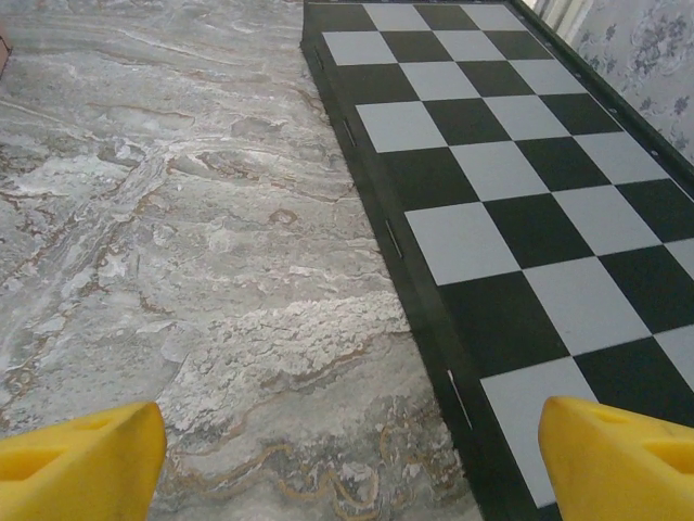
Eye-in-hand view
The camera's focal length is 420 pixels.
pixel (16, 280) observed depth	192 mm
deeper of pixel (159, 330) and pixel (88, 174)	Pixel (88, 174)
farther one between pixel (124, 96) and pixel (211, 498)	Pixel (124, 96)
